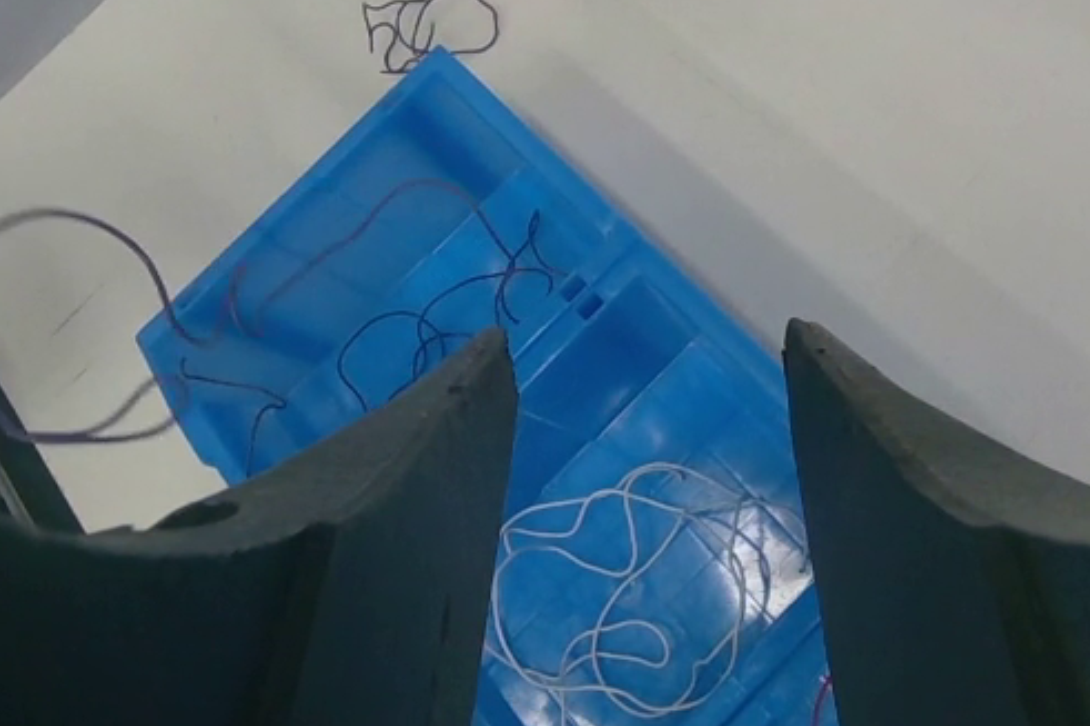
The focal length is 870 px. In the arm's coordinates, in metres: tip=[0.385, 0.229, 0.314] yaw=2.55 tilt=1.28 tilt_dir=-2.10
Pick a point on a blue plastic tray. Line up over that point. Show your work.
Blue plastic tray: pixel (371, 269)
Going straight down, the gripper lands at: (795, 503)
Gap right in the image: about -0.223 m
Gap up in the image: about 0.128 m
Image right, in the arm's axes = (cos(yaw), sin(yaw)) = (cos(2.55), sin(2.55)) = (-0.830, 0.558)
Image up, in the arm's axes = (-sin(yaw), cos(yaw)) = (-0.558, -0.830)
Move = gap right * image right + gap up * image up = -0.223 * (-0.830, 0.558) + 0.128 * (-0.558, -0.830) = (0.114, -0.231) m
New position = tip + move = (0.385, 0.229) + (0.114, -0.231) = (0.499, -0.002) m
Distance to move = sqrt(0.114^2 + (-0.231)^2) = 0.258 m
Already lined up (within 0.02 m)? 0.258 >= 0.02, so no
